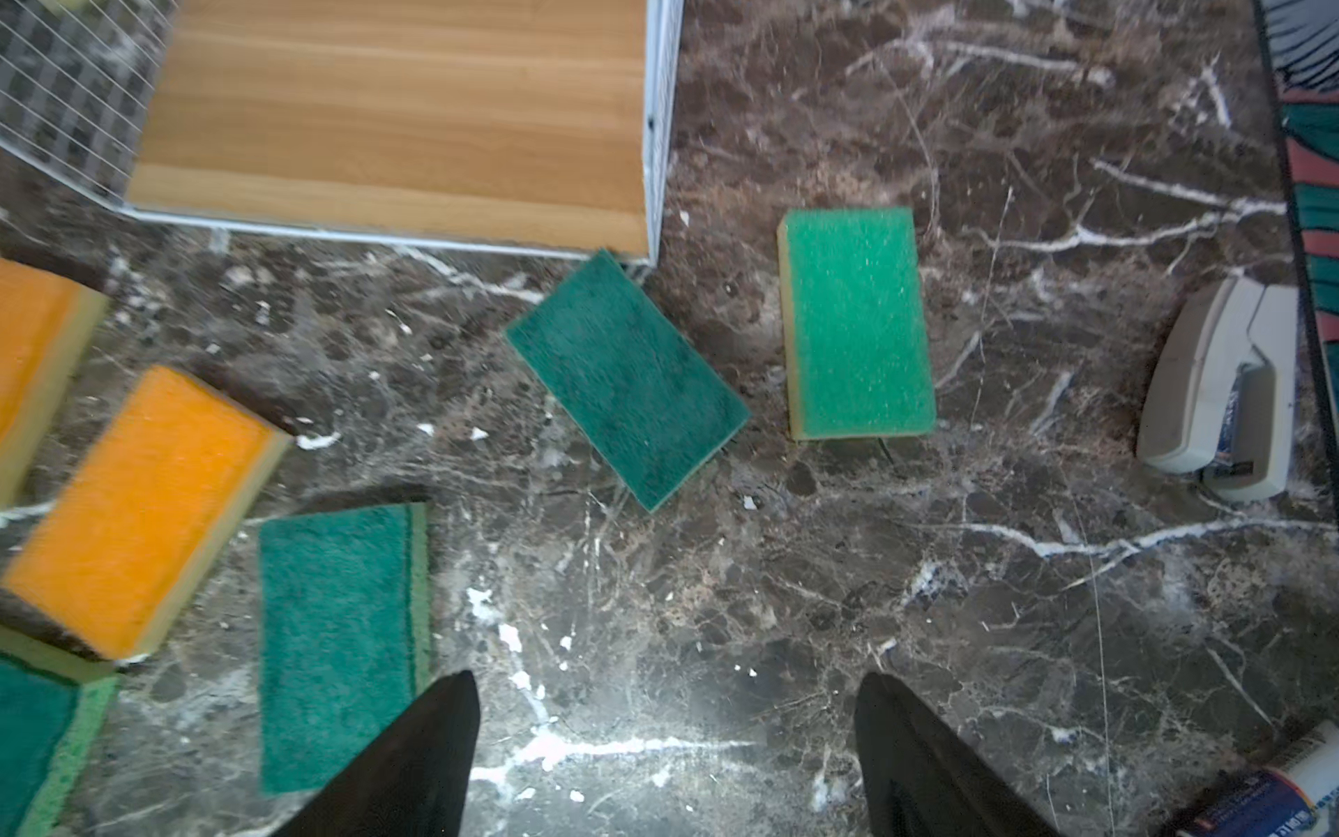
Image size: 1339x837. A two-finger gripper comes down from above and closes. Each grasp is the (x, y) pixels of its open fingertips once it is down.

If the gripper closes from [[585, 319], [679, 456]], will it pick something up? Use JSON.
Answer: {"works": false, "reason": "too_narrow"}

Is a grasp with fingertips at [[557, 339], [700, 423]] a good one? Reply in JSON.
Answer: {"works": false, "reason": "too_narrow"}

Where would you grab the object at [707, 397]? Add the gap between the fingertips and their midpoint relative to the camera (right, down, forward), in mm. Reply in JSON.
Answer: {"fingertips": [[565, 439], [688, 325]], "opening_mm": 90, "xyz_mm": [-19, -25, 257]}

